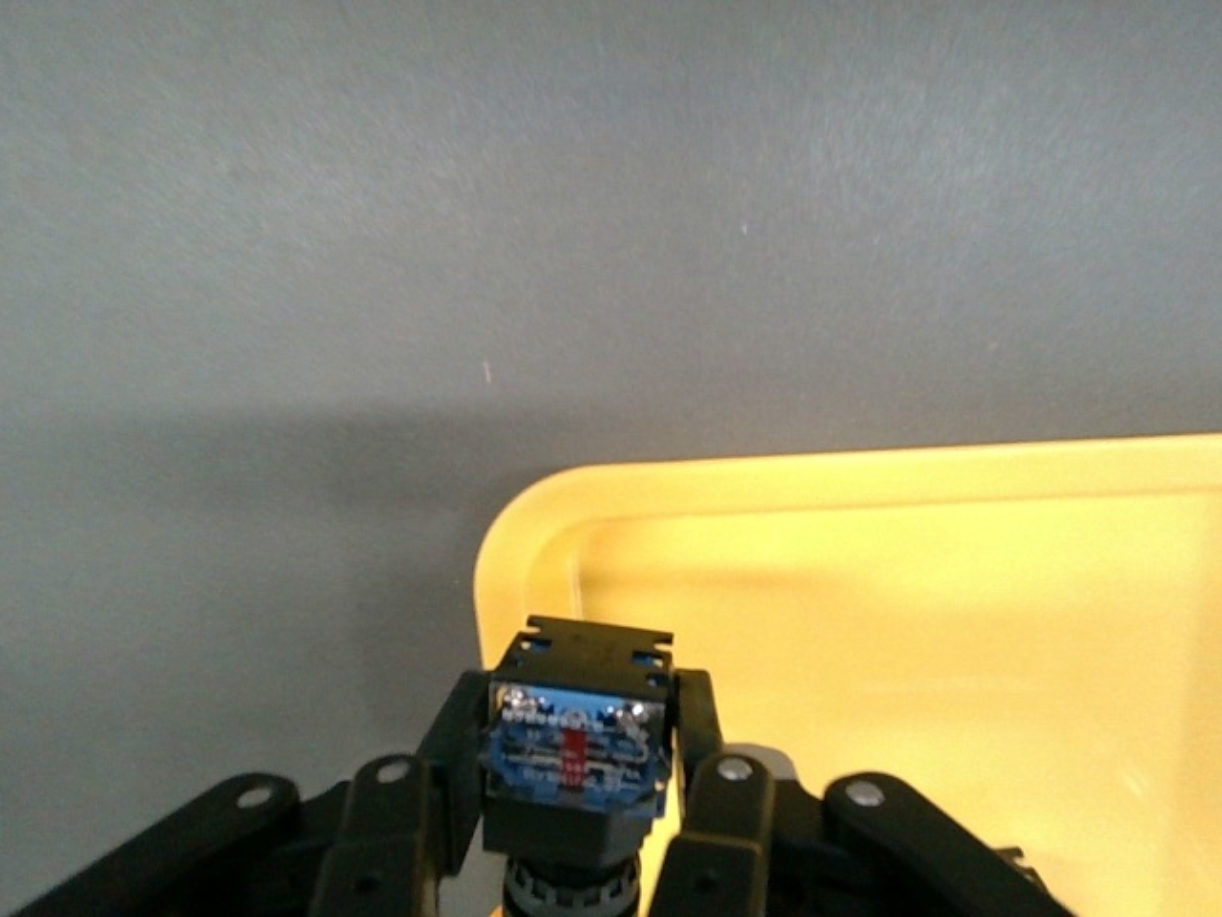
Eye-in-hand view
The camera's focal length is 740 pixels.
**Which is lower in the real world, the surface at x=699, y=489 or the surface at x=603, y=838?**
It's the surface at x=699, y=489.

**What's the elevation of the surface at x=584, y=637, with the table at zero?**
Its height is 0.075 m.

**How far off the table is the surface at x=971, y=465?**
It's 0.029 m up.

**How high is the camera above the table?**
It's 0.220 m up.

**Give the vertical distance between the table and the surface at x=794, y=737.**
It's 0.000 m up.

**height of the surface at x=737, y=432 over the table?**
Its height is 0.000 m.

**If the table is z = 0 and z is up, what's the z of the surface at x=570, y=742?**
It's 0.099 m up.

